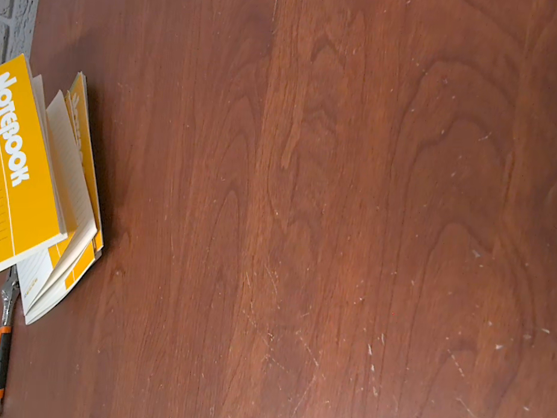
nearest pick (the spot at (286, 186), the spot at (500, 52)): the spot at (500, 52)
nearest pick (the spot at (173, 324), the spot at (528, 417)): the spot at (528, 417)
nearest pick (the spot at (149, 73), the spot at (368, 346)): the spot at (368, 346)
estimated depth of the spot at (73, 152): 41 cm
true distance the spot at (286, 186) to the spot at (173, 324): 14 cm
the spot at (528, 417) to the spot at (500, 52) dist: 14 cm
